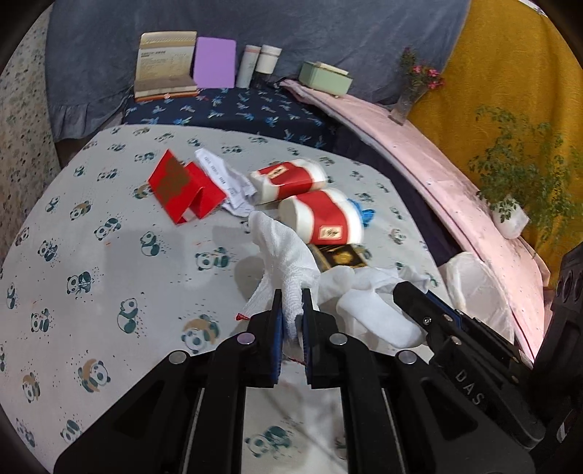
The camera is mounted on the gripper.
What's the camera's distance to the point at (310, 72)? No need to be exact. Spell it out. seventy-one centimetres
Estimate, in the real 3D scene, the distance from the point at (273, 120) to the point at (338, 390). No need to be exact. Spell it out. sixty-five centimetres
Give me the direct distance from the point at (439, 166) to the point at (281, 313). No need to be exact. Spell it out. eighty-six centimetres
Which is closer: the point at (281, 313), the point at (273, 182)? the point at (281, 313)
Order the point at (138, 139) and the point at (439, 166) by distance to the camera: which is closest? the point at (138, 139)
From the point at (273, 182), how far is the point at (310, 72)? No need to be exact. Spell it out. seventy-four centimetres
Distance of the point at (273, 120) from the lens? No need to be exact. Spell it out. fifty-nine centimetres
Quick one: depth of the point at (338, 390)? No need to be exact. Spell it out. seventeen centimetres
